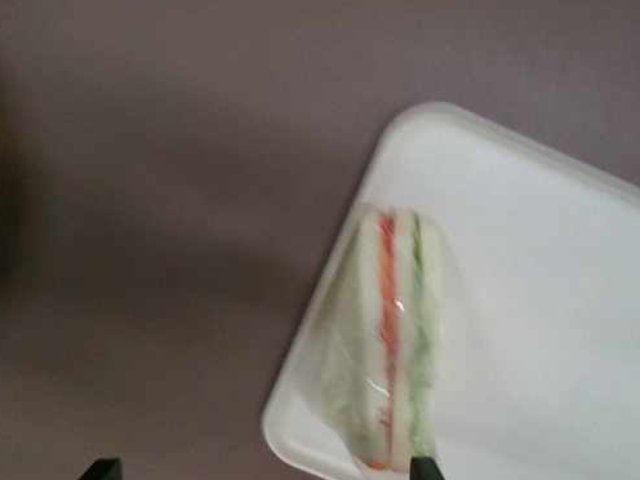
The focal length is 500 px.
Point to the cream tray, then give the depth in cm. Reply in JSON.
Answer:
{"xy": [590, 334], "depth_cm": 31.9}

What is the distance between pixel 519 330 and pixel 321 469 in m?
0.174

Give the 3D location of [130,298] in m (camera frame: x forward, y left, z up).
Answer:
(0.350, 0.132, -0.041)

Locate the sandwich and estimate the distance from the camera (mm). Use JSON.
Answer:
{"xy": [392, 341], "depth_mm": 311}

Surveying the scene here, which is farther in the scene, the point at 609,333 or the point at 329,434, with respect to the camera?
the point at 329,434

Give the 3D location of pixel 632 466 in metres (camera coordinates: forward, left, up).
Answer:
(0.337, -0.220, -0.159)

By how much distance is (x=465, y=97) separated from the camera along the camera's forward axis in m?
0.297

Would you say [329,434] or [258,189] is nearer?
[258,189]

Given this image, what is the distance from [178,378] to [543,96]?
0.306 meters

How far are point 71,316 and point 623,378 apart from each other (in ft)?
1.260

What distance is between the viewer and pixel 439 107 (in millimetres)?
298

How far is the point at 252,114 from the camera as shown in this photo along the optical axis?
1.026 feet

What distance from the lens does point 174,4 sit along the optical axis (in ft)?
0.995

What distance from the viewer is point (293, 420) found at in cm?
35.4

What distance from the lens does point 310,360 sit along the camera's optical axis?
1.121 ft

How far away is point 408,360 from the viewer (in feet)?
1.028

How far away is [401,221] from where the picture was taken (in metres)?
0.312

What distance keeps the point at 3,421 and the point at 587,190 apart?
0.450 meters

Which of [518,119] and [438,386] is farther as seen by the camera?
[438,386]
